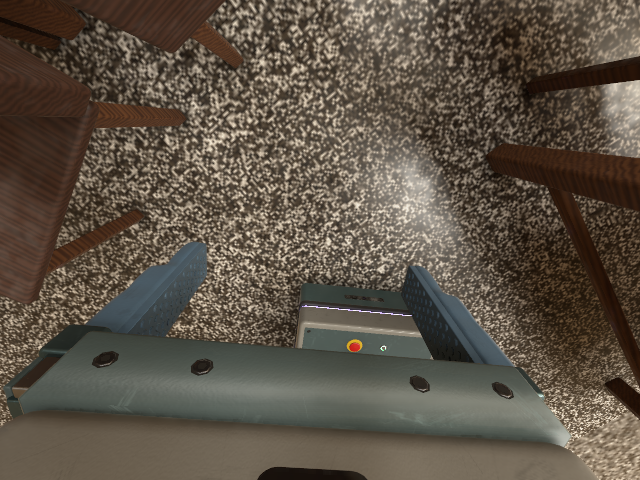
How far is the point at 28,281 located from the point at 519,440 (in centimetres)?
78.8

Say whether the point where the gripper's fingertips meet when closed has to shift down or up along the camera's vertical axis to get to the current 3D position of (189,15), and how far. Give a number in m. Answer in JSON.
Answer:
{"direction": "up", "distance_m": 0.303}

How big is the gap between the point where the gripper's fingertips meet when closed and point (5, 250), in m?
0.69

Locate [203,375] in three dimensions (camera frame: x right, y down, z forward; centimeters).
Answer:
(-2.5, 2.9, 6.3)

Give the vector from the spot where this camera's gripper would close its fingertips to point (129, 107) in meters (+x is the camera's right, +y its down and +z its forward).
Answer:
(-0.399, -0.299, 0.454)

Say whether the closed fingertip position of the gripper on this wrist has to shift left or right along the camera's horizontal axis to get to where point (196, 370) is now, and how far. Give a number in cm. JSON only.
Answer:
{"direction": "left", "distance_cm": 2.0}

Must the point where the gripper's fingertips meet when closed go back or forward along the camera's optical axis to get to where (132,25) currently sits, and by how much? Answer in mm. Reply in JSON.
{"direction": "forward", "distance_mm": 150}

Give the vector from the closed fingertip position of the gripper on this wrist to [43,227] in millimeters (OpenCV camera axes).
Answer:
(-491, -39, 359)

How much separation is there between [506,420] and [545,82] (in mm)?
1034

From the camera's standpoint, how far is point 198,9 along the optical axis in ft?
1.22

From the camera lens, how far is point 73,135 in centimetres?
46.5

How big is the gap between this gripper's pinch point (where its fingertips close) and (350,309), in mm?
816

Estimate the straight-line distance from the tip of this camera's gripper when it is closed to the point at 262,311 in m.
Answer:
1.03

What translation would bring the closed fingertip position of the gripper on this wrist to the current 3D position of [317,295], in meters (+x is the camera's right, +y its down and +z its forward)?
(-0.002, 0.172, 0.825)

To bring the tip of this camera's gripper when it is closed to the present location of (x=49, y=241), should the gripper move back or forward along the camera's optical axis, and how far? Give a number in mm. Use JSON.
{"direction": "forward", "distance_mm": 375}

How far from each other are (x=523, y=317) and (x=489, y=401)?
4.593ft

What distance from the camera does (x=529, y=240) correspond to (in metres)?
1.05

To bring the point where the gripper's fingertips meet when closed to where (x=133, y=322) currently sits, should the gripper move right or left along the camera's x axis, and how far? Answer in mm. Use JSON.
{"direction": "left", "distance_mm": 53}

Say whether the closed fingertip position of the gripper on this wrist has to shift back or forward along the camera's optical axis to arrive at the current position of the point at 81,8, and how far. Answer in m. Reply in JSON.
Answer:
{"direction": "forward", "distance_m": 0.090}

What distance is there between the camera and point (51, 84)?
37.1 centimetres
